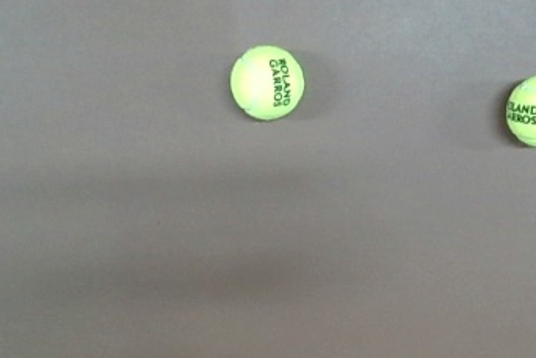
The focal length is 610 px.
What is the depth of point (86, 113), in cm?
61.6
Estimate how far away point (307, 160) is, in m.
0.63
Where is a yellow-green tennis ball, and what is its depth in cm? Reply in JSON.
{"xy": [268, 80], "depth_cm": 55.7}
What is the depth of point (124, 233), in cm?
64.5
